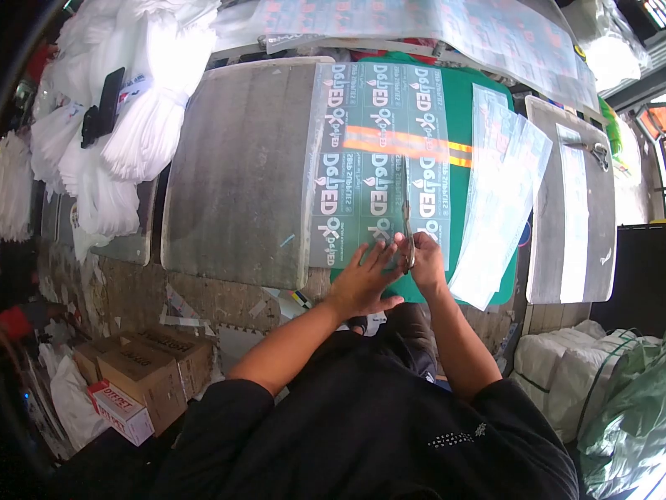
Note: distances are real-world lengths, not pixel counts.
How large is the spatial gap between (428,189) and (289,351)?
39.4cm

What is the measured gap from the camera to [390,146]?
483 millimetres

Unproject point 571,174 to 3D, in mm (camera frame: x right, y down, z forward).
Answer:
(621, -205, 434)

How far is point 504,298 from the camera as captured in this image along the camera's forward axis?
47.8 centimetres

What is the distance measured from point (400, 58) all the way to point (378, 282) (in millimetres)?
543

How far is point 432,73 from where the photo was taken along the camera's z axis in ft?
1.540

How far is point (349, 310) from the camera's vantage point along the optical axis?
1.506 feet

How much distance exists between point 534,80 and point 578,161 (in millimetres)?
263

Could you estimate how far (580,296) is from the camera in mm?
441

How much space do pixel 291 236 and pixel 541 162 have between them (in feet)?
2.046

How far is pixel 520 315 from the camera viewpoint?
1221 mm

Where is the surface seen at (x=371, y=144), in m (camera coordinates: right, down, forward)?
(0.074, -0.214, 0.487)

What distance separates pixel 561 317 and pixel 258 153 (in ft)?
7.043

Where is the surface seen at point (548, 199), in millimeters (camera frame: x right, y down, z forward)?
(517, -124, 450)

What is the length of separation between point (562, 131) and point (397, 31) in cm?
52.1

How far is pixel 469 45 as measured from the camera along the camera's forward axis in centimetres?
43.1

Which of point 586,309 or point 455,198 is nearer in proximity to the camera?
point 455,198

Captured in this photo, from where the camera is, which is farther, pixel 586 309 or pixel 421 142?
pixel 586 309

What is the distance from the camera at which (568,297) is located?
1.475 ft

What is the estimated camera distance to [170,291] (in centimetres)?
146.3

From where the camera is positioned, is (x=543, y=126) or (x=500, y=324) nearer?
(x=543, y=126)
